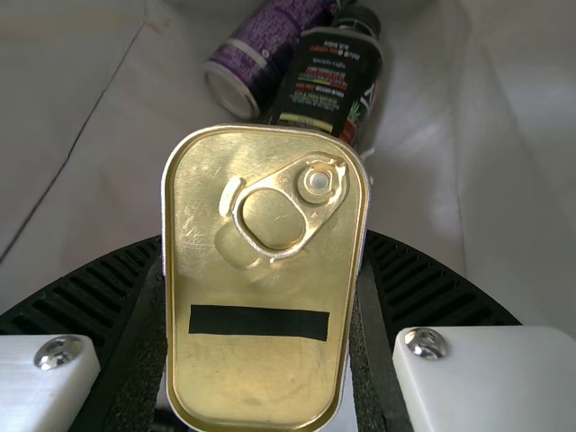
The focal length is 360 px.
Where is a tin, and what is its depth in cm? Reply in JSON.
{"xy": [261, 369], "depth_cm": 10.1}
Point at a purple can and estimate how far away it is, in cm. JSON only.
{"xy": [265, 49], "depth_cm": 25.9}
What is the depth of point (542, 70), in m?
0.293
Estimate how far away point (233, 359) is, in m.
0.100
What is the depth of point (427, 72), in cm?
30.2
